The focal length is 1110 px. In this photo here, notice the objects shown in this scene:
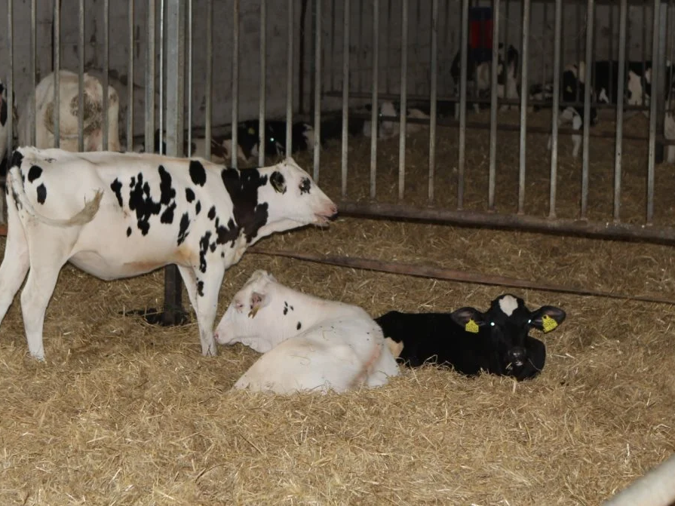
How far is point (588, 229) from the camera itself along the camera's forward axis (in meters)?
6.45

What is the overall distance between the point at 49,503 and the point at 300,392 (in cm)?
150

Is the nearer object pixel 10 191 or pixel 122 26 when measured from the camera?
pixel 10 191

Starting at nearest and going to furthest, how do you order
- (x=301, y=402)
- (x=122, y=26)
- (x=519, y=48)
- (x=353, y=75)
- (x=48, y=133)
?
(x=301, y=402), (x=48, y=133), (x=122, y=26), (x=353, y=75), (x=519, y=48)

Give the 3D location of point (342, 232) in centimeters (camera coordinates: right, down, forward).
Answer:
(4, -16, 870)

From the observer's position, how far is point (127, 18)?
12.4 m

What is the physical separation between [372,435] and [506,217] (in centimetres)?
223

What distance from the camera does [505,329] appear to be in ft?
19.9

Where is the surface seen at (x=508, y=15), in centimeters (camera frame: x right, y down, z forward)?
(287, -398, 1853)

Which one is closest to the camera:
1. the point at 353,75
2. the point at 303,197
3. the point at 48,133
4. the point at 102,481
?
the point at 102,481

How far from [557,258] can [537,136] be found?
246 inches

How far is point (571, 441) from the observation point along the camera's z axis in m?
4.86

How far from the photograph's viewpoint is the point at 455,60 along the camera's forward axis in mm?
18283

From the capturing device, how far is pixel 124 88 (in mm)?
12427

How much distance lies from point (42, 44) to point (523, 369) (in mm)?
7282

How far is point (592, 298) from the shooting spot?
290 inches

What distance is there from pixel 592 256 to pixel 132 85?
355 cm

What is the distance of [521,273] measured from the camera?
26.0 feet

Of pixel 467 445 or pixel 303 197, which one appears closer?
pixel 467 445

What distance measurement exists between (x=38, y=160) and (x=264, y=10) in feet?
5.99

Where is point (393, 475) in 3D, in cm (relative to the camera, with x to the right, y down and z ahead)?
(22, 88, 436)

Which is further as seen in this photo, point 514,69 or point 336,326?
point 514,69

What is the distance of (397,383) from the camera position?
546 centimetres
